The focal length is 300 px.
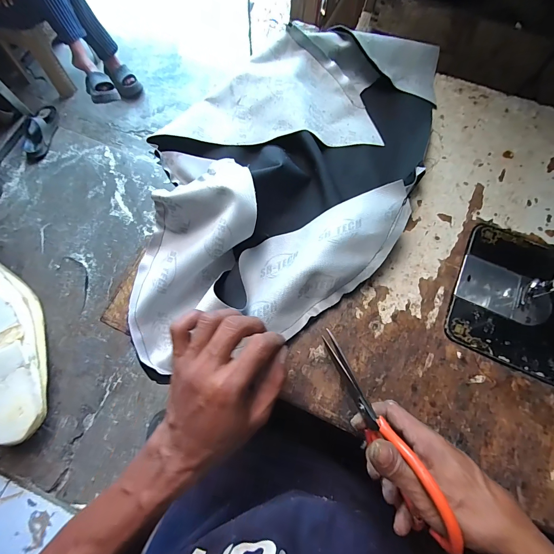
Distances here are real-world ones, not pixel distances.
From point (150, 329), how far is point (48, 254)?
1.098 meters

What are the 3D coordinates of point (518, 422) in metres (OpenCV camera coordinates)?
(0.279, 0.169, 0.348)

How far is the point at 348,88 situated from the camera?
485 mm

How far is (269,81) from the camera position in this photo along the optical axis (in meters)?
0.459

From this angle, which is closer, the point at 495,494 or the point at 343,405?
the point at 495,494

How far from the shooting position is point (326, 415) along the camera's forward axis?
35.0 cm

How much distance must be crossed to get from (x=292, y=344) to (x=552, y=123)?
0.531 metres

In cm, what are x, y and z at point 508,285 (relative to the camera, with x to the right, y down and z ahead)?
(30.5, 1.1, 39.6)

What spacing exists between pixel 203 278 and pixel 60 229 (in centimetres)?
113.1

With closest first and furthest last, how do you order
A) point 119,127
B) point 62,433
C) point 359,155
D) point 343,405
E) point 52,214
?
1. point 343,405
2. point 359,155
3. point 62,433
4. point 52,214
5. point 119,127

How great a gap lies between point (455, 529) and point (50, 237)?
4.773 feet

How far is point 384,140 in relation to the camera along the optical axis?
465mm

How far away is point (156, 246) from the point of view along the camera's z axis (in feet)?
1.283

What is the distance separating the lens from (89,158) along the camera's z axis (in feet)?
4.239

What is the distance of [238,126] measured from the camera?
461 millimetres

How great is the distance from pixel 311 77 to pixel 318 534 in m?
0.610

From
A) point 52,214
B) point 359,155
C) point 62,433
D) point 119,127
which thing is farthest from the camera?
point 119,127

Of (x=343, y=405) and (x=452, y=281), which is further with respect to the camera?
(x=452, y=281)

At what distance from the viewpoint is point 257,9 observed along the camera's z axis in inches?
42.99

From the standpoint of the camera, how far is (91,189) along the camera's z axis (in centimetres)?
125.1

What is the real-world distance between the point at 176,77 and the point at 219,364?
183.3cm

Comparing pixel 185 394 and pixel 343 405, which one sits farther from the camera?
pixel 343 405

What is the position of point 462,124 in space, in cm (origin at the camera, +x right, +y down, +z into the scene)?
(29.2, -24.1, 47.5)
